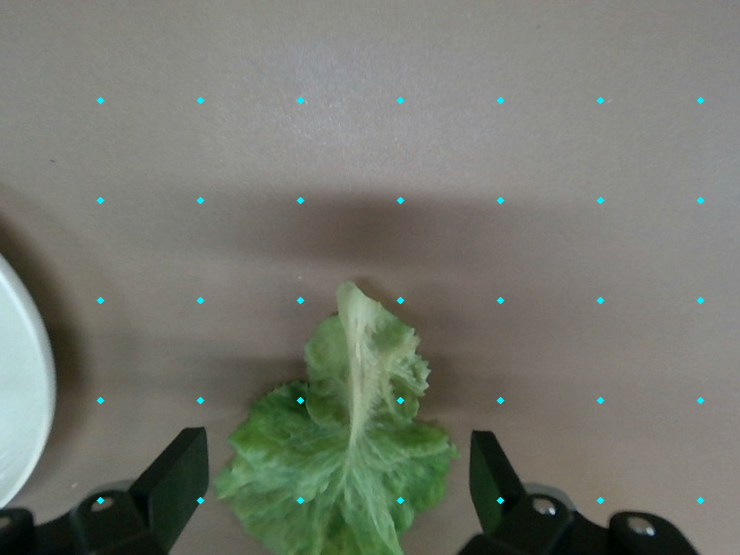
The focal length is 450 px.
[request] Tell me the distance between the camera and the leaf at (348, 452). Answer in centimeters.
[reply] Roughly 22.6 cm
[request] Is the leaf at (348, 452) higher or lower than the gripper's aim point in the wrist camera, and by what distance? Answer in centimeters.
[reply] 3.5 cm down
